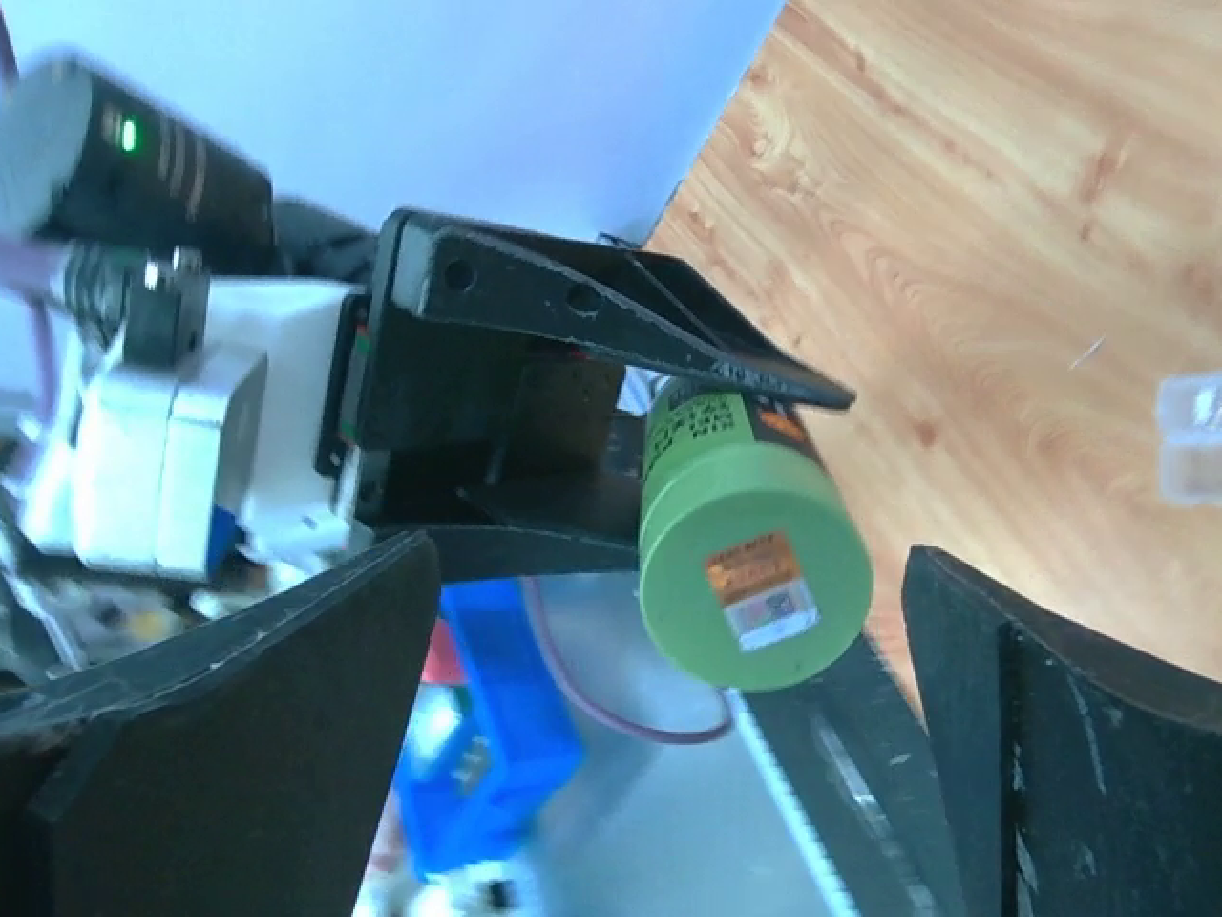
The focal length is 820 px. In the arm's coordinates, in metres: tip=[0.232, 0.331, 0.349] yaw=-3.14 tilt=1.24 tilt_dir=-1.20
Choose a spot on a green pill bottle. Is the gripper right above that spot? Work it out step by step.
Green pill bottle: pixel (757, 562)
Spot straight below the gripper: (775, 560)
Error right in the image: about -0.004 m
Error up in the image: about 0.000 m
Image right, in the arm's axes = (cos(yaw), sin(yaw)) = (cos(-3.14), sin(-3.14)) = (-1.000, -0.002)
Image up, in the arm's axes = (-sin(yaw), cos(yaw)) = (0.002, -1.000)
Move = error right * image right + error up * image up = -0.004 * (-1.000, -0.002) + 0.000 * (0.002, -1.000) = (0.004, 0.000) m
Goal = tip + move = (0.232, 0.331) + (0.004, 0.000) = (0.236, 0.331) m
Length of the move = sqrt(0.004^2 + 0.000^2) = 0.004 m
Lined up (within 0.02 m)? 0.004 < 0.02, so yes
